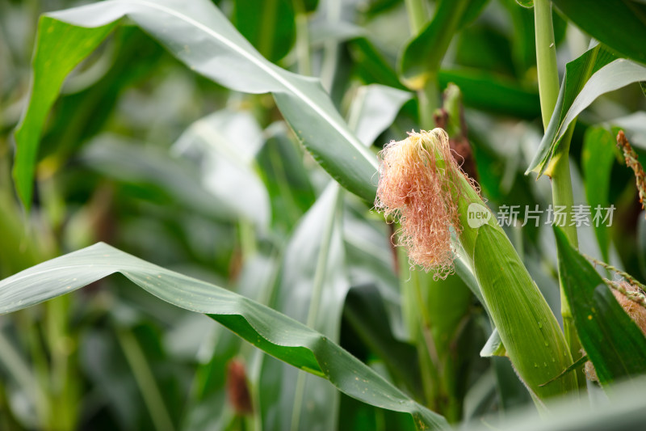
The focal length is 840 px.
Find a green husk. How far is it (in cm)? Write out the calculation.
Location: (492, 269)
Endpoints: (412, 136), (564, 393)
Size in the image = √((564 - 412)² + (393 - 136)²) = 299 px
Physical size ≈ 23.0 cm
Depth = focal length × physical size / size in the image = 840 × 23.0 / 299 = 64.6 cm
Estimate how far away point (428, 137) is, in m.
0.652
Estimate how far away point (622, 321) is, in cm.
62.5
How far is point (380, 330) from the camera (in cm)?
92.5
